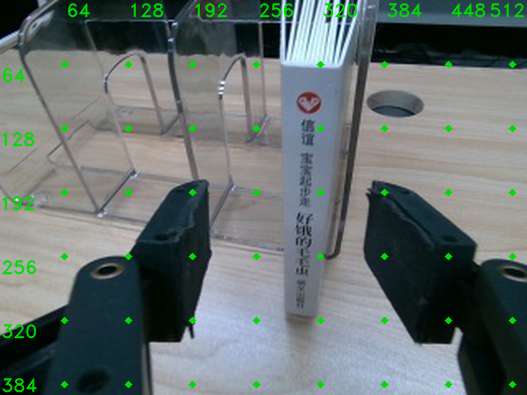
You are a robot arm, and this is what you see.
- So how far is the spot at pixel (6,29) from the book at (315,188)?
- around 252 mm
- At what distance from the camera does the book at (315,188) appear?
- around 122 mm
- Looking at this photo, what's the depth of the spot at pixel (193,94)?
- around 173 mm
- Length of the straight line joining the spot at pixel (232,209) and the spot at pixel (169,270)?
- around 165 mm
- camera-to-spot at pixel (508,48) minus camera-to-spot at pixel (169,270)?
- around 1664 mm
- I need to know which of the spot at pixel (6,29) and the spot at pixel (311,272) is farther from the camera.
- the spot at pixel (6,29)
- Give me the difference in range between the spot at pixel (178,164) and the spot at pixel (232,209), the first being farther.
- around 48 mm
